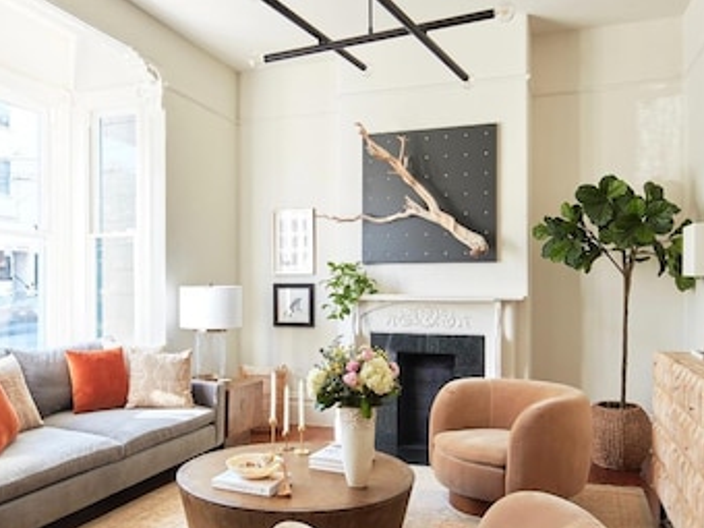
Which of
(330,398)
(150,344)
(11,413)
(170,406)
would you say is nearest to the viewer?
(330,398)

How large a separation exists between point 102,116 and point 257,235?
167cm

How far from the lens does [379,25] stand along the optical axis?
5190 millimetres

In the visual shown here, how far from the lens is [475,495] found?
3508mm

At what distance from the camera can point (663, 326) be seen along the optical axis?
5132 millimetres

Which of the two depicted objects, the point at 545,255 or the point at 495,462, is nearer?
the point at 495,462

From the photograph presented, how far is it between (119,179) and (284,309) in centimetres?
179

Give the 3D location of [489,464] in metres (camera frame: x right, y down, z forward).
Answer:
(0.69, 1.02, 3.47)

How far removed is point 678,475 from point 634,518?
857mm

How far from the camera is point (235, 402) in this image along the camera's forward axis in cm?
471

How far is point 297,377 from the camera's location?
592 centimetres

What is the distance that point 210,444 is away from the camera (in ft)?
14.6

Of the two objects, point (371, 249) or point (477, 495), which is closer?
point (477, 495)

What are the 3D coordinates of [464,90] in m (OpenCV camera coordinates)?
(0.84, -1.31, 5.19)

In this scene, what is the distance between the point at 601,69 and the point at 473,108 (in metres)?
1.03

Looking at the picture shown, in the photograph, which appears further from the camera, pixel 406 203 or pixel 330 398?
pixel 406 203

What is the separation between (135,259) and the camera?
5.25 m

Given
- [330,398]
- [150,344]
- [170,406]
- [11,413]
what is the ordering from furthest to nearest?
1. [150,344]
2. [170,406]
3. [11,413]
4. [330,398]

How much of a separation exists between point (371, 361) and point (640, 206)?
8.39 feet

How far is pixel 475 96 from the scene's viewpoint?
5.22 metres

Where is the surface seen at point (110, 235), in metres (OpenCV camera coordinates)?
(-1.93, -0.23, 5.27)

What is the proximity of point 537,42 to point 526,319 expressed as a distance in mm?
2207

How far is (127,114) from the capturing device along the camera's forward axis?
17.1 feet
